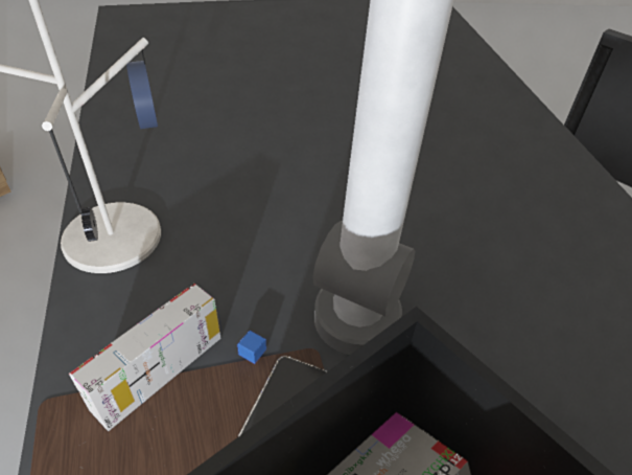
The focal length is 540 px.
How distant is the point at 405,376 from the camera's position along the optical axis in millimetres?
548

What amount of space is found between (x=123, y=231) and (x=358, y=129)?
0.479 m

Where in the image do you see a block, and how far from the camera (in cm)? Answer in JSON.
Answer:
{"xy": [252, 346], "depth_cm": 68.9}

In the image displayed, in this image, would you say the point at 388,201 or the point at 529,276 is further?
the point at 529,276

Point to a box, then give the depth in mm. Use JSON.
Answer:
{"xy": [147, 356], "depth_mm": 617}

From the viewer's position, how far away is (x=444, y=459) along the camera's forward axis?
0.479 metres

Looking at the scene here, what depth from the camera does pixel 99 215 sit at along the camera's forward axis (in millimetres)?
871

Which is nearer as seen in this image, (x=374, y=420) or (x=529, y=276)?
(x=374, y=420)

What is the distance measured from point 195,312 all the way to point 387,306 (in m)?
0.230

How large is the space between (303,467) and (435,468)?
0.410 ft

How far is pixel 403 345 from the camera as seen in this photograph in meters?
0.502

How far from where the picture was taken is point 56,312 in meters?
0.750

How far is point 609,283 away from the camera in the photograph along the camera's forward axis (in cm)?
82.4

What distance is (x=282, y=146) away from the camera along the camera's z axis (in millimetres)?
1044

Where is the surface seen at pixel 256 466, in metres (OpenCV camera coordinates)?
(-0.048, 0.184, 0.430)

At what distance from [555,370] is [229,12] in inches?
48.71

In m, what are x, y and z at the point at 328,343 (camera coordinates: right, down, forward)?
(0.017, 0.143, 0.720)

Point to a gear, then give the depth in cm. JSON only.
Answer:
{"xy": [89, 224], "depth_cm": 62.5}

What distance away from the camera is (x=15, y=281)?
1704mm
